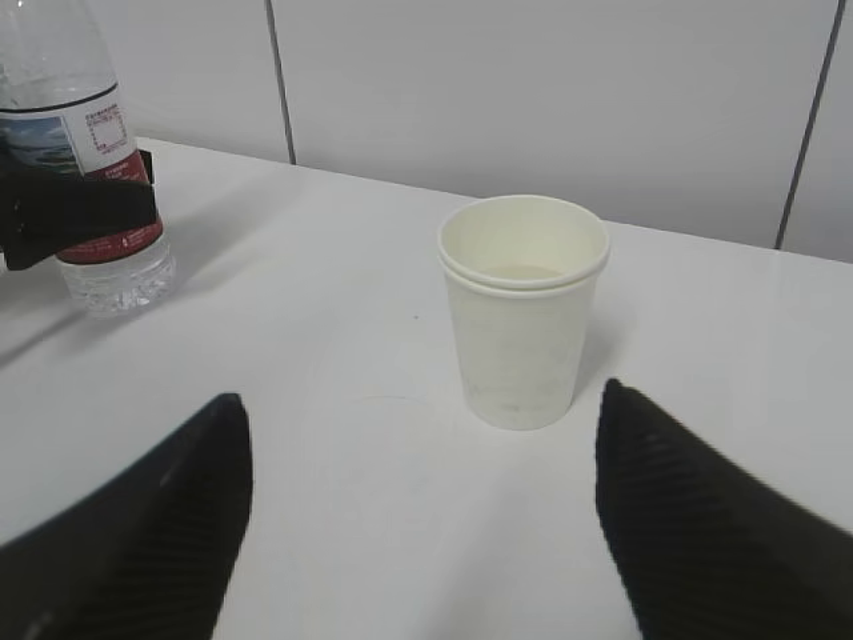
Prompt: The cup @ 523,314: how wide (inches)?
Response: 2.3

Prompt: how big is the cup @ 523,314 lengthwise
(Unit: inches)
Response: 4.1

